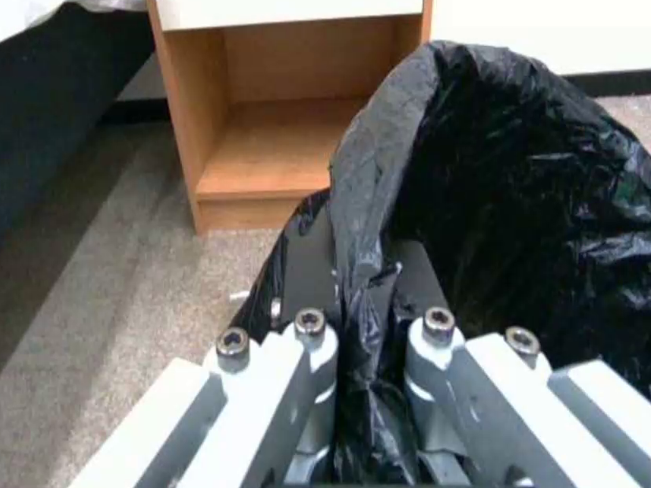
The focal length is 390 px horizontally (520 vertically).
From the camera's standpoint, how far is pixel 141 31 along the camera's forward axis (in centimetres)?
69.0

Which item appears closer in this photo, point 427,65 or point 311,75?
point 427,65

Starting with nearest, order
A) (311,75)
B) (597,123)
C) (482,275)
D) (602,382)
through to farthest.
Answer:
1. (602,382)
2. (597,123)
3. (482,275)
4. (311,75)

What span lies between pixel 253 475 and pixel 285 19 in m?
0.529

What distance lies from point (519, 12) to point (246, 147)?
26.02 inches

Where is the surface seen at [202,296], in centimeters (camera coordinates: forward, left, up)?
(60.5, 19.6, -6.2)

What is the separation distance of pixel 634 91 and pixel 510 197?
1.023 metres

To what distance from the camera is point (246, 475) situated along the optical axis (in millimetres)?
62

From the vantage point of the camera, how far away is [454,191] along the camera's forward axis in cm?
19.3

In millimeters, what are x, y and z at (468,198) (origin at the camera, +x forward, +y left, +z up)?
(200, -74, 18)

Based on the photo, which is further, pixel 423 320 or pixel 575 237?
pixel 575 237

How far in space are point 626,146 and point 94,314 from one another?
2.153ft

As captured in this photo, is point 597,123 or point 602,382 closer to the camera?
point 602,382

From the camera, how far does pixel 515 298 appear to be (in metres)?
0.225

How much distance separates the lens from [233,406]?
2.86 inches

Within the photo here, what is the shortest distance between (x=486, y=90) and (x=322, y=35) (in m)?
0.738

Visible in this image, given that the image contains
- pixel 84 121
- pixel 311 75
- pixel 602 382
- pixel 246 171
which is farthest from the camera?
pixel 311 75

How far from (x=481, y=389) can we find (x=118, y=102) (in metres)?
1.116

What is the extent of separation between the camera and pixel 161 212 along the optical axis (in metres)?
0.750

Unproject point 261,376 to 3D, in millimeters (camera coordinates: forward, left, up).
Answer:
(79, 13, -20)

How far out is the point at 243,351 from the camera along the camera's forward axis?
0.087 metres

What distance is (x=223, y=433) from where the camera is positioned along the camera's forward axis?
0.222 ft

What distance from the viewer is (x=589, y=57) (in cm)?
91.4
